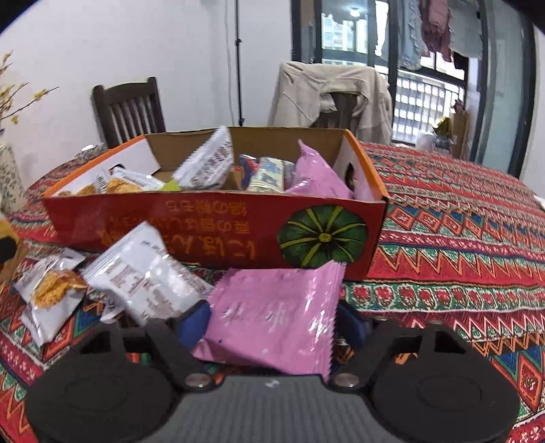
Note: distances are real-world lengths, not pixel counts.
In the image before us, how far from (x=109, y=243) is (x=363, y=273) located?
0.735 ft

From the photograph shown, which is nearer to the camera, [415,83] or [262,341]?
[262,341]

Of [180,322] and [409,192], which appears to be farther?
[409,192]

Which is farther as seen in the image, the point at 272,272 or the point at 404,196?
the point at 404,196

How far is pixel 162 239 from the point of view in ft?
0.612

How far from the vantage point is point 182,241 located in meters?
0.184

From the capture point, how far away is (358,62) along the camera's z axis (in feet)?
4.899

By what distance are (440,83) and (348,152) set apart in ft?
13.055

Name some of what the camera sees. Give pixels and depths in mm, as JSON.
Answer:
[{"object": "pink packet", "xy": [273, 317], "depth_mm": 124}, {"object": "patterned red cloth", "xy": [460, 239], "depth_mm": 230}, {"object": "red box", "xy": [218, 235], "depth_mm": 175}]

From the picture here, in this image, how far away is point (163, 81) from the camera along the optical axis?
3.338 feet

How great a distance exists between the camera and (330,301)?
12.2 centimetres

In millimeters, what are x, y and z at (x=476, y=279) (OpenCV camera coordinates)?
(190, 31, 180)

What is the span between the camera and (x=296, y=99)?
96.3 centimetres

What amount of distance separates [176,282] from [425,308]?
0.178m

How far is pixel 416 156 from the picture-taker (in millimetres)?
482

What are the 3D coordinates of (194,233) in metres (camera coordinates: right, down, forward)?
(-0.057, -0.009, 0.178)

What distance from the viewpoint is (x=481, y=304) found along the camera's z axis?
156 mm

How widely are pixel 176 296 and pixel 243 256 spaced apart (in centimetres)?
5.9
